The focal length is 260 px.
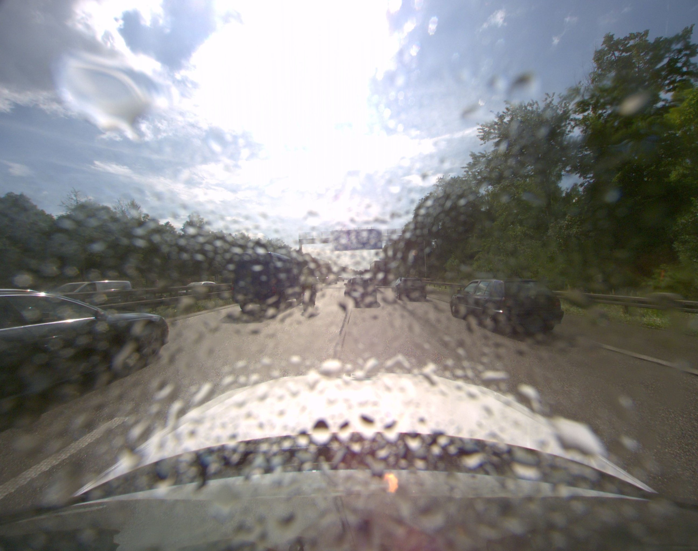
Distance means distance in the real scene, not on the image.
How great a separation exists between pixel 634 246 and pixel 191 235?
85329 millimetres

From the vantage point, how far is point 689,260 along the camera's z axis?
9.68 m

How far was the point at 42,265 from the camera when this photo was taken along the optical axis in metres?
58.2

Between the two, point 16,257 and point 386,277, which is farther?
point 16,257

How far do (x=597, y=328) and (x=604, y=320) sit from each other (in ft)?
6.13

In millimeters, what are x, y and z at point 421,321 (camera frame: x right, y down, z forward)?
(2236, 1533, 8615)

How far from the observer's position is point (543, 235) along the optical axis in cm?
2214

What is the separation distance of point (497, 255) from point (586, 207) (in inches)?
405

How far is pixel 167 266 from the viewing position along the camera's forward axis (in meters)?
73.4

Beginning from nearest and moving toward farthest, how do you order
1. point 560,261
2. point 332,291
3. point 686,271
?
point 686,271 → point 560,261 → point 332,291

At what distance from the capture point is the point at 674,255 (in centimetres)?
1153

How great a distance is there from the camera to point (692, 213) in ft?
34.5

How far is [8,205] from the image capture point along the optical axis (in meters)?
45.7

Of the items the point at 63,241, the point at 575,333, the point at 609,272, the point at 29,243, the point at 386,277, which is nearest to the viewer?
the point at 575,333

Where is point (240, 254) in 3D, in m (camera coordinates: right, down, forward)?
(-4.84, -0.83, 11.19)

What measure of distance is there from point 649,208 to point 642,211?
0.96 ft

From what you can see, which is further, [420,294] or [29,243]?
[29,243]

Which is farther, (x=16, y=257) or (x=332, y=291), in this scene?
(x=16, y=257)

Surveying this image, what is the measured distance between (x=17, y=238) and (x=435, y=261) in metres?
76.4

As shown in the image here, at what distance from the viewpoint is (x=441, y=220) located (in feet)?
145

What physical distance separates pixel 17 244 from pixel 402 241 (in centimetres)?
7115

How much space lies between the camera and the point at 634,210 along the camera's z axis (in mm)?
14040

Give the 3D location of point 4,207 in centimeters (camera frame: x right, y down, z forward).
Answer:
(-5976, -1117, 4468)
